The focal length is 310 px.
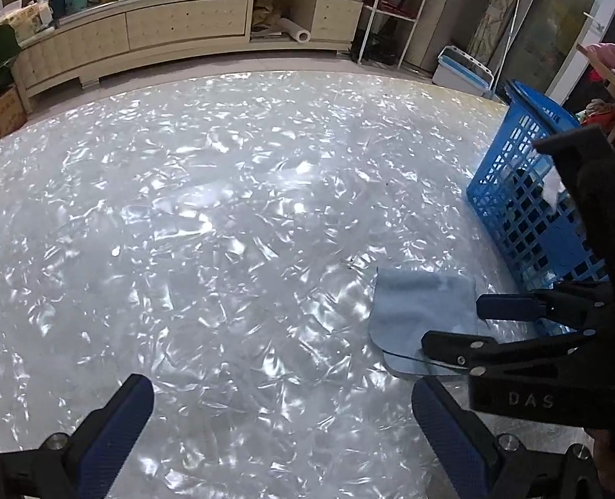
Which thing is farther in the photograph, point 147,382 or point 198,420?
point 198,420

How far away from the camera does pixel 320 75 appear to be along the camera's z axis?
0.375 metres

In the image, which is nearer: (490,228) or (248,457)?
(248,457)

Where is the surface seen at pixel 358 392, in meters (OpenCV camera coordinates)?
(0.032, 0.084, 0.165)

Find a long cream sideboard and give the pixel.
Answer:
(186, 28)

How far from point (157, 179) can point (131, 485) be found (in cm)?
22.1

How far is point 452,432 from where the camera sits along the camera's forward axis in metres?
0.073

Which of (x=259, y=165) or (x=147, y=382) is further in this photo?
(x=259, y=165)

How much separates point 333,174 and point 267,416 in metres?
0.198

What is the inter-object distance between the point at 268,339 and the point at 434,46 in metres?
2.079

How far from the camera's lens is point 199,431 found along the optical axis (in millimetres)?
135

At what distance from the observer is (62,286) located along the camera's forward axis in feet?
0.522

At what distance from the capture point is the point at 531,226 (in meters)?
0.205

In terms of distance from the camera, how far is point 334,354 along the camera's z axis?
0.576ft

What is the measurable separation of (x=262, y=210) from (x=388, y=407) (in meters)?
0.161

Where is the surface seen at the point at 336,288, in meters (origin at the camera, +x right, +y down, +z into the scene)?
(0.019, 0.025, 0.200)

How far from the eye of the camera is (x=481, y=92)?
148.5 centimetres

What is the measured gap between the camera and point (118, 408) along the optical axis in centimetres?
7.1
